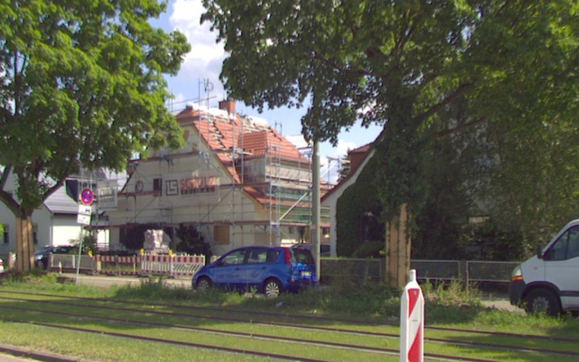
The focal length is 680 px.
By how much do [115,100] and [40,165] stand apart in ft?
17.9

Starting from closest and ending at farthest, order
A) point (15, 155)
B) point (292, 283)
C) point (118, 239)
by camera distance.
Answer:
point (292, 283)
point (15, 155)
point (118, 239)

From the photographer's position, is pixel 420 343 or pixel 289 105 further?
pixel 289 105

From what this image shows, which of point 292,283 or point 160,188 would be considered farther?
point 160,188

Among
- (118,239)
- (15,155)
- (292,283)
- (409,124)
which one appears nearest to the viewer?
(409,124)

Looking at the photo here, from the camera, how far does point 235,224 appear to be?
1486 inches

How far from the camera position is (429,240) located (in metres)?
25.4

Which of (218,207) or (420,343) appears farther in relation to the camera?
(218,207)

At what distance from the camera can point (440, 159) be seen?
23141 mm

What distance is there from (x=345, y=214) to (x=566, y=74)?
19.7 metres

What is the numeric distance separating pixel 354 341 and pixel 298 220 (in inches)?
1087

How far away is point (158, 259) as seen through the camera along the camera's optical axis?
3244cm

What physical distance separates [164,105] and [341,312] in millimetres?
16179

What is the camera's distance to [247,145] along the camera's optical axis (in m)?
41.5

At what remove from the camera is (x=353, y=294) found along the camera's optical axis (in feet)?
54.8

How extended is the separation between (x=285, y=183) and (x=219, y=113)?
7.88 meters

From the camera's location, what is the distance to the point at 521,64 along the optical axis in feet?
49.0

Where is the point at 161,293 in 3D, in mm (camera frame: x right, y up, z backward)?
(-3643, -3077, -18974)

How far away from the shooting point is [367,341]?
35.9ft

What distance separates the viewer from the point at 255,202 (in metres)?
37.1

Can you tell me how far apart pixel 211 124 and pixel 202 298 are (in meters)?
25.4

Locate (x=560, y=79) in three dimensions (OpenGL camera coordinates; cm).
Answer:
(532, 194, -1414)

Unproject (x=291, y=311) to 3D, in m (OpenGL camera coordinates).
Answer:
(0.05, -2.89, -15.46)
